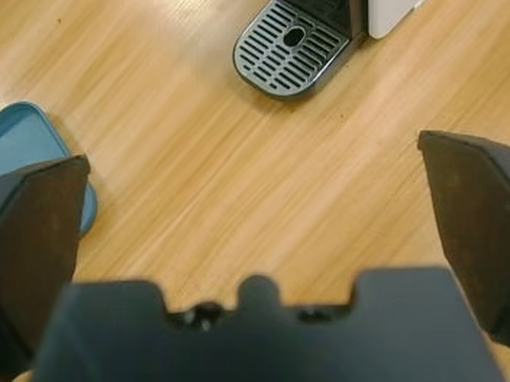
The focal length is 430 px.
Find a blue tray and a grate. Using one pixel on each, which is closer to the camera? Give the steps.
Blue tray: at (19, 138), depth: about 43.3 cm
Grate: at (283, 54), depth: about 35.7 cm
Depths: 35.7 < 43.3
Closer: grate
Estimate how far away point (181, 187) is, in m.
0.375
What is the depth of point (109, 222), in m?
0.383
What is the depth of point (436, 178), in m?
0.113
